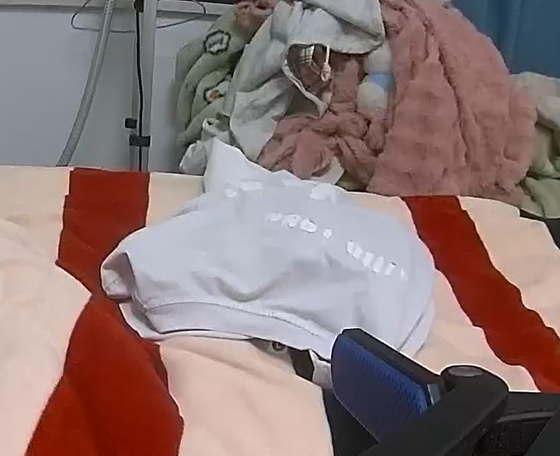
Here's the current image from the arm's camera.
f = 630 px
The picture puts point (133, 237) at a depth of 1.7 ft.
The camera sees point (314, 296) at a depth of 1.6 ft.
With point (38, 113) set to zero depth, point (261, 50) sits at -1.2 ft.
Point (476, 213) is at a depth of 2.6 ft.
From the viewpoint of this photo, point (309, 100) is 4.5 ft away.
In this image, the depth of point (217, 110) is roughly 4.9 ft.
